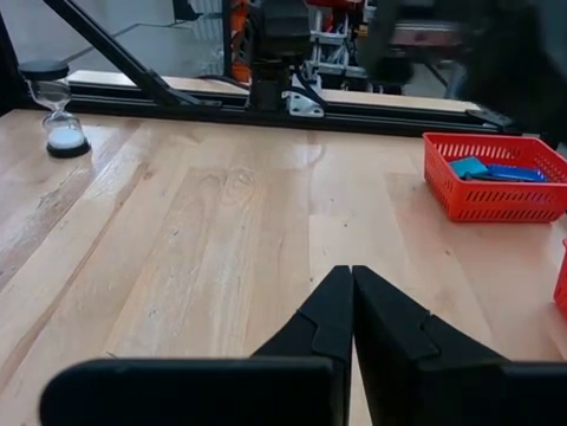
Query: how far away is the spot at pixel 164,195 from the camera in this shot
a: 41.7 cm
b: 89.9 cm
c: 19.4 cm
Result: a
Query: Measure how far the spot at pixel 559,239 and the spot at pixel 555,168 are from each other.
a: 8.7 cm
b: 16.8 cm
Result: a
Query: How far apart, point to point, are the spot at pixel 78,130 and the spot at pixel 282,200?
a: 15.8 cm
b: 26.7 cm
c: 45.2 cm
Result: b
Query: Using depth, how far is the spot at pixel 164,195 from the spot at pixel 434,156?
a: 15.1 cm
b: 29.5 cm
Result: b
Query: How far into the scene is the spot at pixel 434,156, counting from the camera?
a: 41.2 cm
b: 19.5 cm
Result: a
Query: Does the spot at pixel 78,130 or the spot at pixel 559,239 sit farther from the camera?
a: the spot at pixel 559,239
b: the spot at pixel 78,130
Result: b
